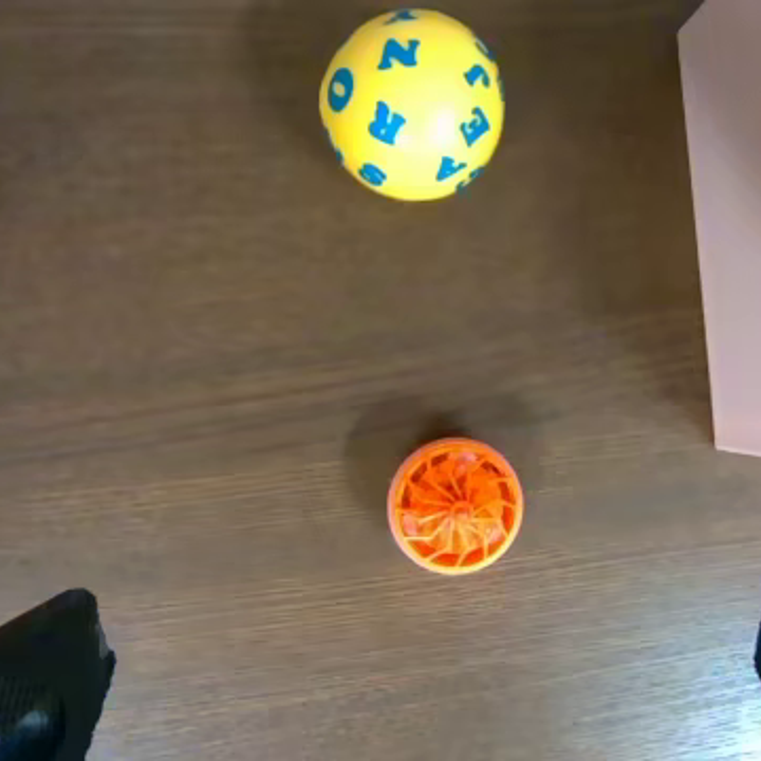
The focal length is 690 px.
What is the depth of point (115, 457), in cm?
27.0
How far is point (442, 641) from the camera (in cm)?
28.4
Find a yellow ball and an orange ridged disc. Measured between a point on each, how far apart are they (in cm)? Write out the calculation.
Yellow ball: pixel (411, 87), depth ≈ 22.3 cm
Orange ridged disc: pixel (453, 508), depth ≈ 25.7 cm
Gap in the image plane ≈ 14.4 cm
Depth gap = 25.7 − 22.3 = 3.4 cm
Total distance = √(gap in the image plane² + depth gap²) = √(14.4² + 3.4²) = 14.8 cm
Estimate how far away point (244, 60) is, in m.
0.279
